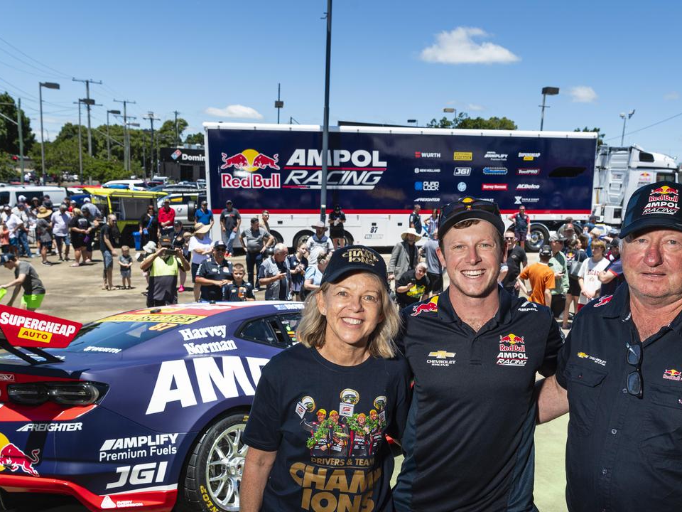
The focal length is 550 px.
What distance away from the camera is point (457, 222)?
2.42 metres

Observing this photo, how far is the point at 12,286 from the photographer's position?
8.15m

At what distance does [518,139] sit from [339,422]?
16637 millimetres

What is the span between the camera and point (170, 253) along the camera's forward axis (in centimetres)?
888

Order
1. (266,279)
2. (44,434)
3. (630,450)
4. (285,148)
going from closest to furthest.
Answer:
1. (630,450)
2. (44,434)
3. (266,279)
4. (285,148)

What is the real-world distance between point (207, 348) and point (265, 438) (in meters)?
1.85

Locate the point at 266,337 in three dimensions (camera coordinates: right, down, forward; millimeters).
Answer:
(-554, 610, 4161)

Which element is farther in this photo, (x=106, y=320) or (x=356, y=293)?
(x=106, y=320)

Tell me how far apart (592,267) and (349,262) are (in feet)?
23.8

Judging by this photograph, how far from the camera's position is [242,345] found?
397 cm

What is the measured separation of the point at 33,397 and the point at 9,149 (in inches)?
2856

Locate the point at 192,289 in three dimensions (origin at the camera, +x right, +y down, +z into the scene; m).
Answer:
(-3.52, 0.78, 13.26)

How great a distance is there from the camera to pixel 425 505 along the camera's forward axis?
222cm

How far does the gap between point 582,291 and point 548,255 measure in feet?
2.65

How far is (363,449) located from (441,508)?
44 cm

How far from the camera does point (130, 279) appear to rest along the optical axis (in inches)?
525

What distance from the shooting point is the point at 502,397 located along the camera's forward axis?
84.8 inches

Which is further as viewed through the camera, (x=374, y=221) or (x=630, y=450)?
(x=374, y=221)

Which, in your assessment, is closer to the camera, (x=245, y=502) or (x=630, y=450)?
(x=630, y=450)

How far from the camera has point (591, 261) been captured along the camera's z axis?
27.7 ft

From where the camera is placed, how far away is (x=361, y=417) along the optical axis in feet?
6.83

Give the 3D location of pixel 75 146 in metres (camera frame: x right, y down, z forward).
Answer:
(-30.61, -12.70, 65.18)

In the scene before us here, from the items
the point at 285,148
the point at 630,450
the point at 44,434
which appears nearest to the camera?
the point at 630,450
